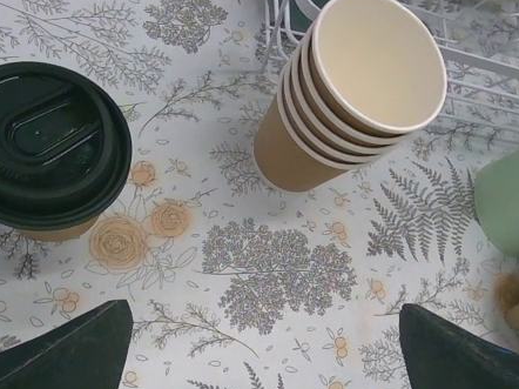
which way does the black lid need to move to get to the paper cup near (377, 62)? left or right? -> Right.
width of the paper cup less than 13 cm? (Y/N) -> Y.
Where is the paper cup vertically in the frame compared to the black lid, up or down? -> Up.
